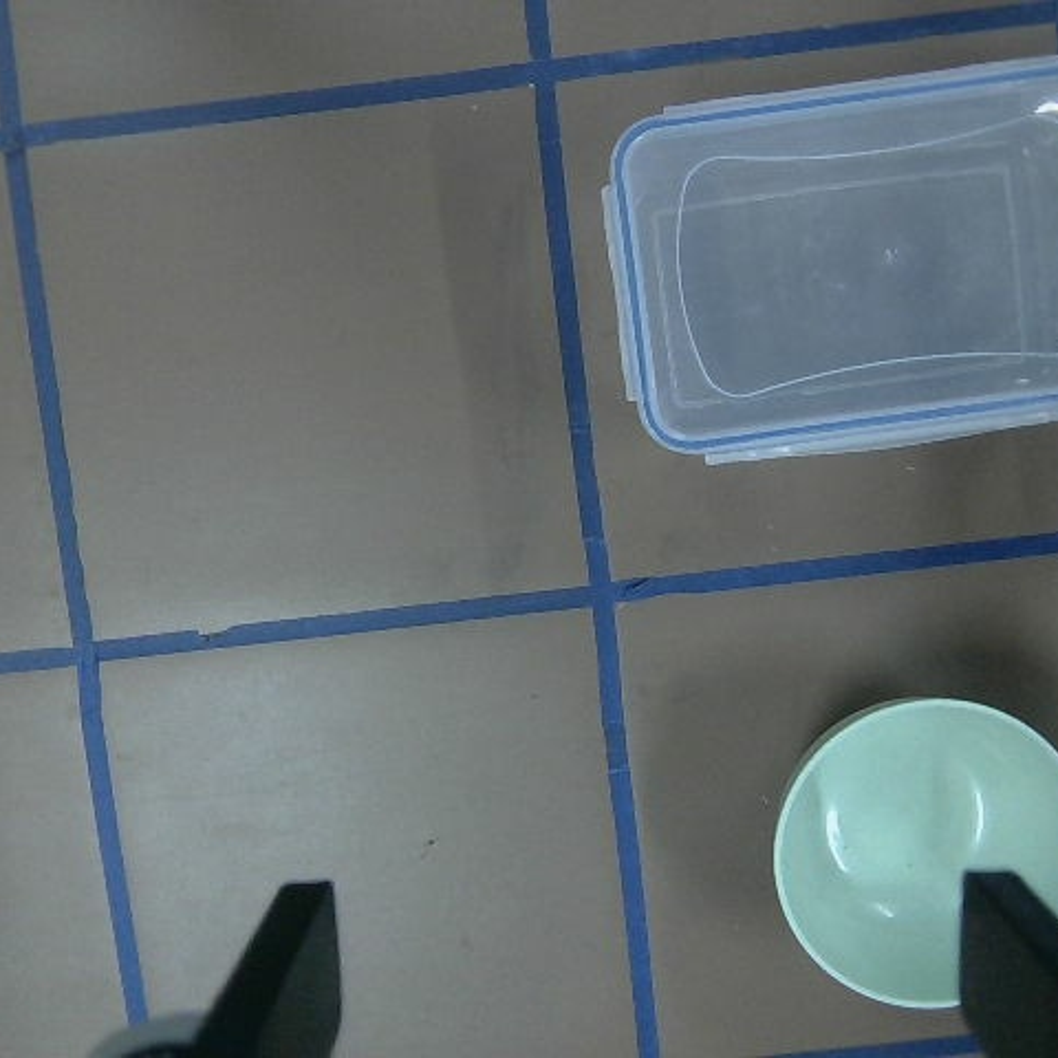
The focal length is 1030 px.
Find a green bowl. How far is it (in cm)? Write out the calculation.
Pixel: (918, 792)
Opposite edges: (795, 936), (1054, 752)
Apparent size = √((1054 - 795)² + (936 - 752)²) = 318 px
Real size ≈ 13.6 cm
Distance = focal length · real size / apparent size = 1030 · 13.6 / 318 = 44.1 cm
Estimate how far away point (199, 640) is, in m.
0.484
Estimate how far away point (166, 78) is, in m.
0.463
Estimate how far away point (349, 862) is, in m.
0.492
